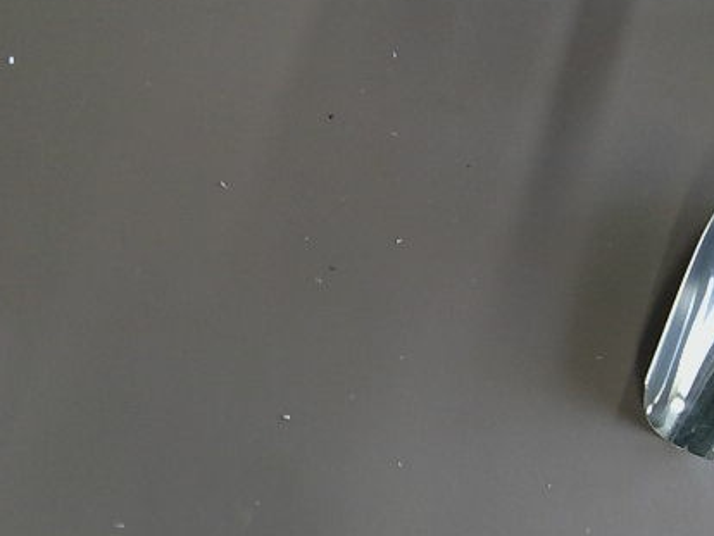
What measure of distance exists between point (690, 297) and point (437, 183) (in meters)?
0.127

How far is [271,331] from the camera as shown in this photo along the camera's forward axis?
369 mm

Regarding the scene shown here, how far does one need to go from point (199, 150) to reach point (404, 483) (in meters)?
0.181

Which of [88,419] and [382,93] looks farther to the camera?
[382,93]

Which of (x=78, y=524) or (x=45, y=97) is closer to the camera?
(x=78, y=524)

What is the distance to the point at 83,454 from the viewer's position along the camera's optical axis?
36.1 centimetres

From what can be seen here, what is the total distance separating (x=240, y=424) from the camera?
36.3cm

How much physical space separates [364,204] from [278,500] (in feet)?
0.464

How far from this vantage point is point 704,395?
345mm

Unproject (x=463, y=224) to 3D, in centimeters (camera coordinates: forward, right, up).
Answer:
(37.7, 5.0, 2.0)

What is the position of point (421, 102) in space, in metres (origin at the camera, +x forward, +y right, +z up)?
(0.387, 0.031, 0.080)

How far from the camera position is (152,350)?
368 mm

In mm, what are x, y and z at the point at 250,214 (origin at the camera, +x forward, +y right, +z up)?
(378, -49, 25)

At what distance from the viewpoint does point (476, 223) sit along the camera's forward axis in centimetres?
37.7

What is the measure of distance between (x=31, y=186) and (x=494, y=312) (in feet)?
0.721

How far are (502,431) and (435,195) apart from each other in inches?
4.55

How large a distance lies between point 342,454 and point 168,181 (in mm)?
149

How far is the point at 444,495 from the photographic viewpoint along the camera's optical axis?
1.171ft

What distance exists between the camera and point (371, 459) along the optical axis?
36.0cm

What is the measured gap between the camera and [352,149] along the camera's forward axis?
383 millimetres
